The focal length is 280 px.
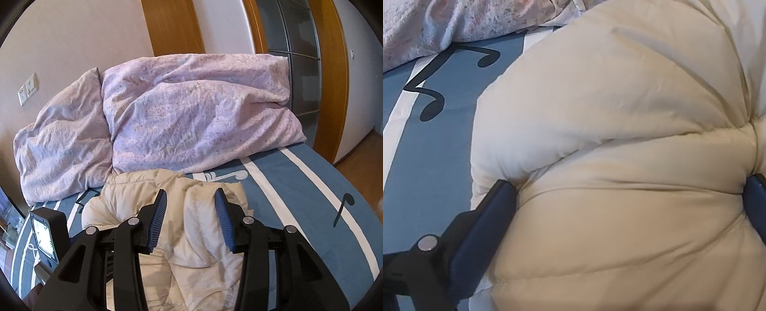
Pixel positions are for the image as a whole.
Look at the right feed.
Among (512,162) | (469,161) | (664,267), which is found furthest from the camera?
(469,161)

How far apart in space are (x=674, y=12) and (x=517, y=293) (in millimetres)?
104

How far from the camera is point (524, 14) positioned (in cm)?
23.9

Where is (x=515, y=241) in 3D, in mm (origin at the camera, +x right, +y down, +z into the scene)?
(-21, 29, 93)

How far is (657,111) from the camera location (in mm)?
82

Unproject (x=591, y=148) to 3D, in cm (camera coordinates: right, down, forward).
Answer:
(0.5, -0.2, 9.1)

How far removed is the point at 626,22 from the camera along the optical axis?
0.084 meters

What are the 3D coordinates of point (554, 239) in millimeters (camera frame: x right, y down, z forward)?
(-7, 26, 86)

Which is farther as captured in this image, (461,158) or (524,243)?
(461,158)

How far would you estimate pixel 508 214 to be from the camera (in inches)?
4.00

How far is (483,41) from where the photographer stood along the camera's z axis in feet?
0.872

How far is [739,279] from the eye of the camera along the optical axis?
71mm

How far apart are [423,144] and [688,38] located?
0.199 m

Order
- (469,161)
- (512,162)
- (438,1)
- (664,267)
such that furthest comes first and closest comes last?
(438,1) → (469,161) → (512,162) → (664,267)

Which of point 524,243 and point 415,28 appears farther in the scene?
point 415,28

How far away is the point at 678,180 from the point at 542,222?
0.150 ft

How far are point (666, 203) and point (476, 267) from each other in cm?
6.3

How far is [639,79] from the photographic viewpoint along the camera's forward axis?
8.1 centimetres

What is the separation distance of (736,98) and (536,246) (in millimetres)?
84

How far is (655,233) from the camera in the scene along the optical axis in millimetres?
79

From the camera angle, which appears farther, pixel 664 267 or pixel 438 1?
pixel 438 1

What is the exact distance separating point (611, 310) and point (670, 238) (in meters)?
0.028

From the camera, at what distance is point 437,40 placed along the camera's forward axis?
0.837ft
